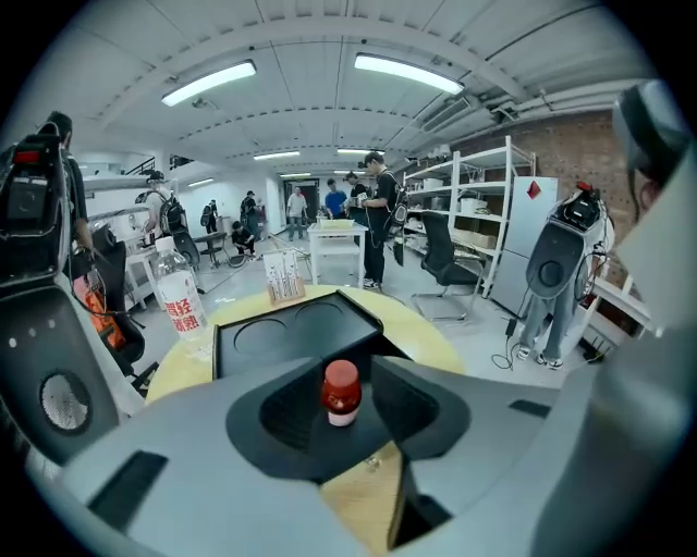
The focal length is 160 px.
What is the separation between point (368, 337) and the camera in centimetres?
22.8

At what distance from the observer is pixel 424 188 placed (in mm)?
3008

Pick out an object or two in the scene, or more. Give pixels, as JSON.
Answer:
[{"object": "water bottle", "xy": [180, 305]}]

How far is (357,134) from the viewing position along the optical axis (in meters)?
3.200

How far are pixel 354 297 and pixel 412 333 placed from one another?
0.197 meters

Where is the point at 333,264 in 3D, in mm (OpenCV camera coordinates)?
(-244, -233, 2900)

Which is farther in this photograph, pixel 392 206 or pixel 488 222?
pixel 488 222

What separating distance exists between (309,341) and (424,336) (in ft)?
0.799

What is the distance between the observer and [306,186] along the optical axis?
5190mm

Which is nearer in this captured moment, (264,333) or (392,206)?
(264,333)

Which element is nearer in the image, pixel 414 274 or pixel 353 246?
pixel 353 246

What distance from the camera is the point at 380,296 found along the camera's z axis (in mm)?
478

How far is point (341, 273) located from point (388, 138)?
3.720m

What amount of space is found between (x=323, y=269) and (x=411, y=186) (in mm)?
3126

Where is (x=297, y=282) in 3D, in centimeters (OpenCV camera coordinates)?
(-14.2, 1.3, 45.8)

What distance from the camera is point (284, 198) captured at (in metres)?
5.307

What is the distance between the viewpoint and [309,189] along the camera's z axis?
17.165 ft

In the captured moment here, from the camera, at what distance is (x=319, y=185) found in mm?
5217
